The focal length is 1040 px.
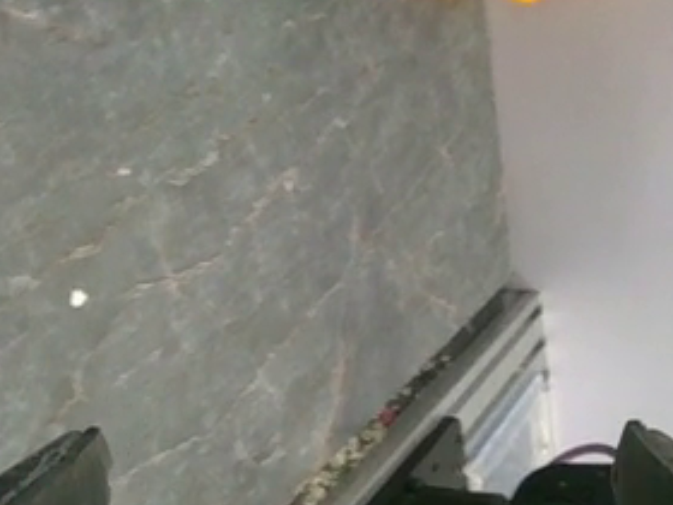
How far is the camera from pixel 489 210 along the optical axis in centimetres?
76.6

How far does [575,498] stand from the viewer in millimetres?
545

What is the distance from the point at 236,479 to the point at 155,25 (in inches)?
8.12

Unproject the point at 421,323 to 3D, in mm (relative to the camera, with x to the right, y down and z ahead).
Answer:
(55, 46, 663)

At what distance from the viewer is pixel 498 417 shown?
783 mm

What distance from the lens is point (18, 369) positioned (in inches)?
14.25

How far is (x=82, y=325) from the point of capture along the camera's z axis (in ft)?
1.278

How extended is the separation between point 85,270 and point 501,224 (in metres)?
0.452

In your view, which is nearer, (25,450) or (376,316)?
(25,450)

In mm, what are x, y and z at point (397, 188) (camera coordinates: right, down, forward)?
(38, -38, 632)

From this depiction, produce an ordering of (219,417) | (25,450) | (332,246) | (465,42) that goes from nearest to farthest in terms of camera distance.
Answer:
(25,450) → (219,417) → (332,246) → (465,42)

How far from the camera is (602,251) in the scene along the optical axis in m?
0.830

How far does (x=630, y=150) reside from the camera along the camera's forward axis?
0.795 metres

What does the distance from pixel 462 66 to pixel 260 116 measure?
0.262 metres

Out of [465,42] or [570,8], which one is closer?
[465,42]

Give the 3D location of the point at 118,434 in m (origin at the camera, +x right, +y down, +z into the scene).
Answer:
(-0.085, 0.072, 0.407)

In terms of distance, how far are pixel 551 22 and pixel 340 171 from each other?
307 millimetres

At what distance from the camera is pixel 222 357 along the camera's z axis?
1.542 feet

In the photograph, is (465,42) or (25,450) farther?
(465,42)

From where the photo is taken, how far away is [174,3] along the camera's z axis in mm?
440

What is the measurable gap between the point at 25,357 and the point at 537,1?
21.56 inches

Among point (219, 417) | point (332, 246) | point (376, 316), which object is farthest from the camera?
point (376, 316)

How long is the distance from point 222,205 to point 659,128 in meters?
0.434
